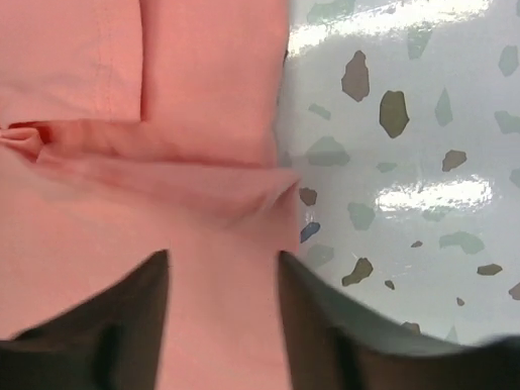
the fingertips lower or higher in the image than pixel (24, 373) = higher
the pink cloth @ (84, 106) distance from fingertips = 4.6 in
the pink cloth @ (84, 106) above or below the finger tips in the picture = above
